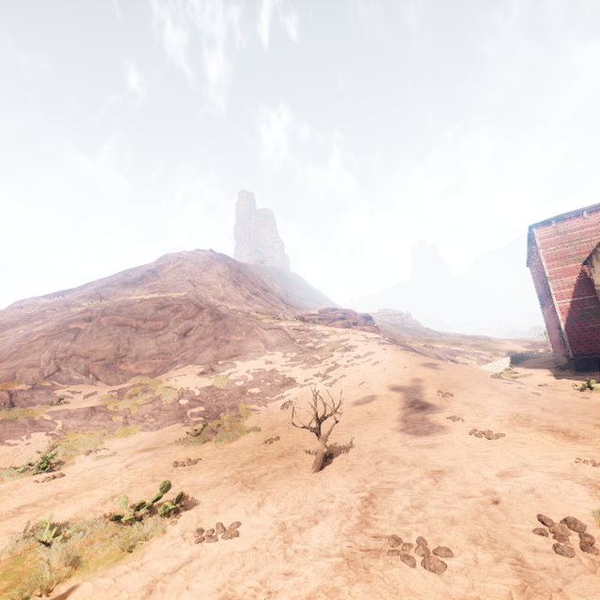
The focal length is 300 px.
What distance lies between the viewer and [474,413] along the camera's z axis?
10.2 meters

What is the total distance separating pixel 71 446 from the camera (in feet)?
40.6

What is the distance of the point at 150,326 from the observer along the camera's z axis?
24.6 m

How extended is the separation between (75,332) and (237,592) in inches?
987

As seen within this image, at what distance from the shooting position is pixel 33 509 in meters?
6.86

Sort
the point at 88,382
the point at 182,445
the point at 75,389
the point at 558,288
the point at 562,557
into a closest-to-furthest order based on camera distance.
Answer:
the point at 562,557 < the point at 182,445 < the point at 75,389 < the point at 88,382 < the point at 558,288

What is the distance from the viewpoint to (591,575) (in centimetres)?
324

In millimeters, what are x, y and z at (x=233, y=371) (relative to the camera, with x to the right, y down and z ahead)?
(-4096, 4445, 18594)

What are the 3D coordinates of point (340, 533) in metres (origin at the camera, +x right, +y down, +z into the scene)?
(0.62, 3.55, 4.55)

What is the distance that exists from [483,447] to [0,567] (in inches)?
382

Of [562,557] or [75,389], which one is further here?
[75,389]

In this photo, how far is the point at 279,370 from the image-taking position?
18.7 meters

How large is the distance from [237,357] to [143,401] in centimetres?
687

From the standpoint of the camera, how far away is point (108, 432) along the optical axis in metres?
13.6

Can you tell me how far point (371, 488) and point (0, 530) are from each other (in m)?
7.48

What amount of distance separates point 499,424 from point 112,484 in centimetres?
1113

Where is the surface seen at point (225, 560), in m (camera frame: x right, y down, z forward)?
(-1.05, 3.66, 4.22)

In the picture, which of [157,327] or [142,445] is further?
[157,327]

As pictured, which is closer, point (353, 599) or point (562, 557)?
point (353, 599)

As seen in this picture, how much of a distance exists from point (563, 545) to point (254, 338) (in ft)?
68.9

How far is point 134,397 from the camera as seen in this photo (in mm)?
16000

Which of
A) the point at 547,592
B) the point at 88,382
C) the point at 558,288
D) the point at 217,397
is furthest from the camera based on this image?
the point at 558,288

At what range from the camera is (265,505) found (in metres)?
5.79
